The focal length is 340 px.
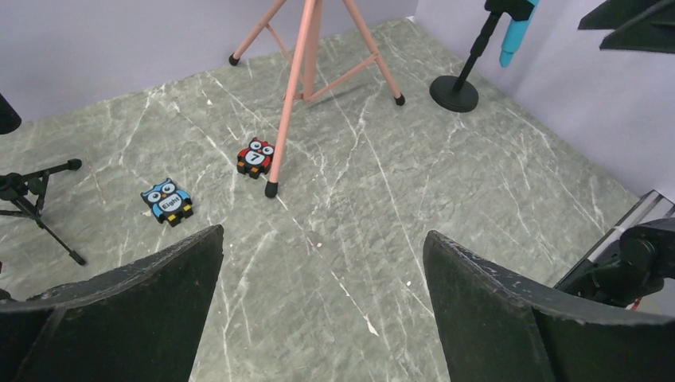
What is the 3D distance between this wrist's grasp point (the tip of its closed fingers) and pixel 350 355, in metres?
0.345

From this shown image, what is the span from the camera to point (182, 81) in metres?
0.676

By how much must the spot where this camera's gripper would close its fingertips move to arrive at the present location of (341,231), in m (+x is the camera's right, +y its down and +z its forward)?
(0.014, 0.043, 0.387)

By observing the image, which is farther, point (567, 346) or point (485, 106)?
point (485, 106)

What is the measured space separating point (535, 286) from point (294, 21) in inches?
31.29

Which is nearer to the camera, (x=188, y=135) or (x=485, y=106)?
(x=188, y=135)

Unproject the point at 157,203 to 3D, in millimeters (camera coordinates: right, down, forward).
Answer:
(-262, 15, 499)

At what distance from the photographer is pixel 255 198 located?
1.798 ft

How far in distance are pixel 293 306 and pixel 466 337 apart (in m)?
0.391

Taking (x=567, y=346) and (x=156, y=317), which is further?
(x=156, y=317)

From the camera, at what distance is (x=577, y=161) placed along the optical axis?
2.307 feet

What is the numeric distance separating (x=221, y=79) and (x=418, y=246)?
50.3 cm

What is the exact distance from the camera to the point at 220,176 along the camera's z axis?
0.563 meters

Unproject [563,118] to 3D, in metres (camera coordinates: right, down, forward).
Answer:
(0.497, -0.164, 0.745)

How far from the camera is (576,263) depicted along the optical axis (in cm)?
56.1

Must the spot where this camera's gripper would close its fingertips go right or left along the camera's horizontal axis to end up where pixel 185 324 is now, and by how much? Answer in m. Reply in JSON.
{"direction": "left", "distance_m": 0.043}

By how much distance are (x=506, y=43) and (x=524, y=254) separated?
1.259 ft

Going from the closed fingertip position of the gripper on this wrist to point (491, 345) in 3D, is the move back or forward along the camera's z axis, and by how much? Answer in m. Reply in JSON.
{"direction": "back", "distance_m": 0.066}

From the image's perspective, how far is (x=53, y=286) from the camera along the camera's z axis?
433 mm

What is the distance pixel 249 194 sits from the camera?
1.806ft

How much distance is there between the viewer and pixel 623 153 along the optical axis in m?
0.693

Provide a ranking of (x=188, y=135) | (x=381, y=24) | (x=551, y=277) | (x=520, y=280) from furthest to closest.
(x=381, y=24) > (x=188, y=135) > (x=551, y=277) > (x=520, y=280)

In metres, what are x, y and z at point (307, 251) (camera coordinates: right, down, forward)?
(-0.043, 0.087, 0.509)

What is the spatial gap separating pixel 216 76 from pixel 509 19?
2.143 ft

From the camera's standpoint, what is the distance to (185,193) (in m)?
0.516

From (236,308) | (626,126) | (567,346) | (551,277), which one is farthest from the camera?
(626,126)

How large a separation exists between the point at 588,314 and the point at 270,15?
24.52 inches
